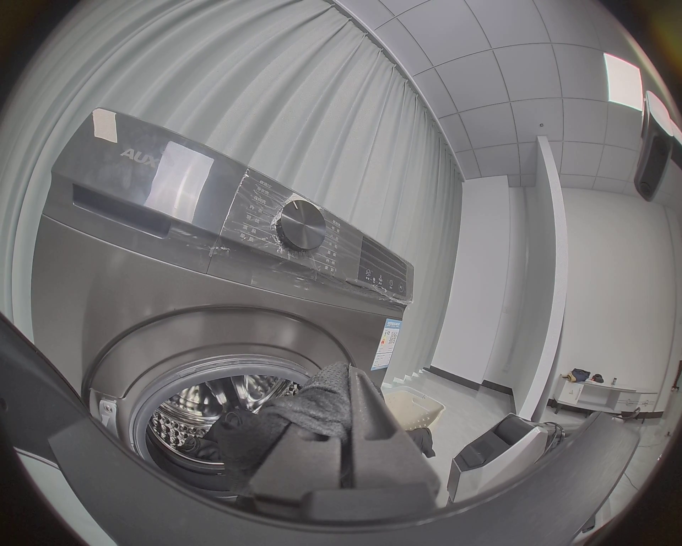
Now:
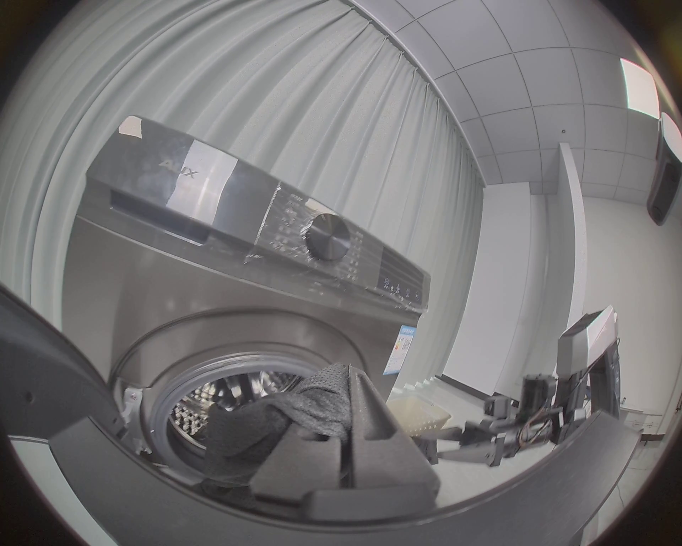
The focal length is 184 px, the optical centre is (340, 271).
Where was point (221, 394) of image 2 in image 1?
[206, 401]
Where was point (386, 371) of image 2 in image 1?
[374, 367]
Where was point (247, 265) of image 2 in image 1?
[214, 258]
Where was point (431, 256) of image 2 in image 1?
[413, 249]
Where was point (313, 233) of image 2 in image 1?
[284, 222]
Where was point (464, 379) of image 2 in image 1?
[453, 369]
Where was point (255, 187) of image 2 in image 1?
[222, 175]
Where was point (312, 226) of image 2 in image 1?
[283, 214]
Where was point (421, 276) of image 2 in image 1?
[404, 267]
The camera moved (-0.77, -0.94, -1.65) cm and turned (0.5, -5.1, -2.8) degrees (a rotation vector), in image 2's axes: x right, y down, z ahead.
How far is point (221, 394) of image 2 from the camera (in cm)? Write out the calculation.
In image 1: (206, 401)
Lens distortion: too large to triangulate
Estimated depth ≈ 43.9 cm
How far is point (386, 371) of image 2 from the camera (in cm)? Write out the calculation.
In image 1: (374, 367)
Lens distortion: too large to triangulate
Estimated depth ≈ 35.4 cm
